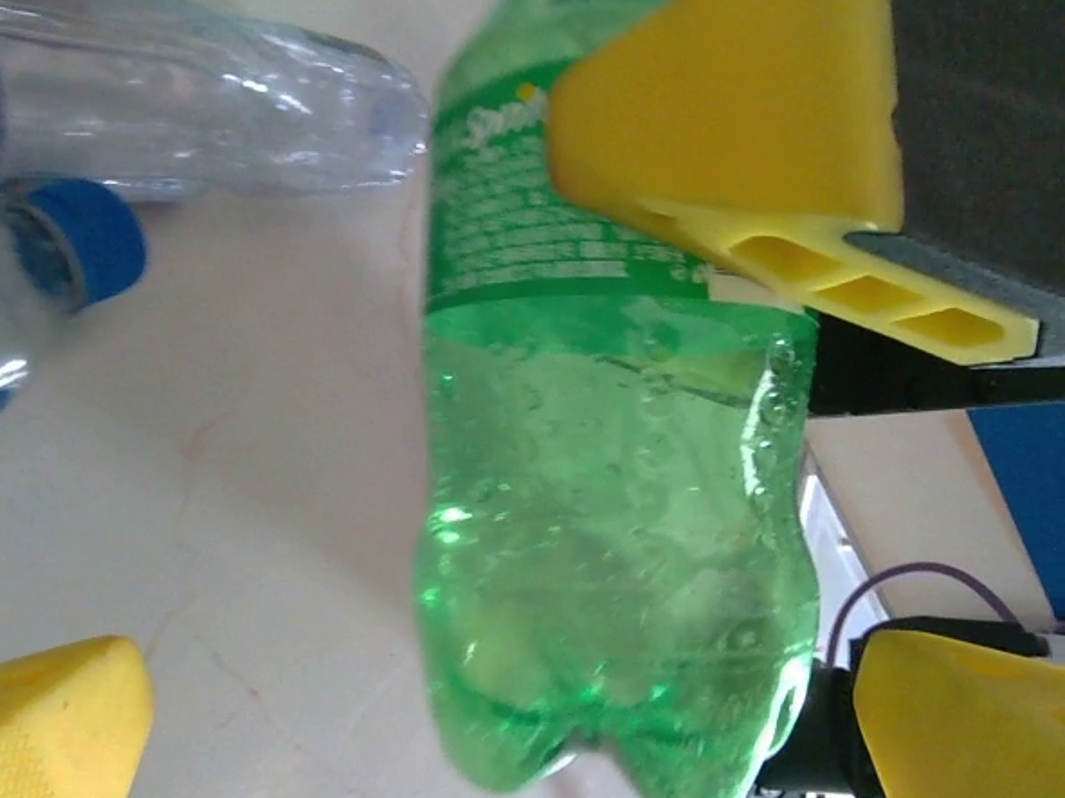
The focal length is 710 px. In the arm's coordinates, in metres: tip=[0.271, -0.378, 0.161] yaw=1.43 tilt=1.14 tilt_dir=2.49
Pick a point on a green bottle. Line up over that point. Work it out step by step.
Green bottle: at (618, 584)
Where the gripper would land: (501, 671)
Offset right in the image ≈ 0.003 m
Offset up in the image ≈ 0.009 m
Image right, in the arm's axes = (cos(yaw), sin(yaw)) = (cos(1.43), sin(1.43)) = (0.140, 0.990)
Image up, in the arm's axes = (-sin(yaw), cos(yaw)) = (-0.990, 0.140)
Move = offset right × image right + offset up × image up = 0.003 × (0.140, 0.990) + 0.009 × (-0.990, 0.140) = (-0.008, 0.004) m
New position = tip + move = (0.271, -0.378) + (-0.008, 0.004) = (0.263, -0.374) m
Length of the move = √((-0.008)² + 0.004²) = 0.009 m
Already lined up (within 0.02 m)? 0.009 < 0.02, so yes
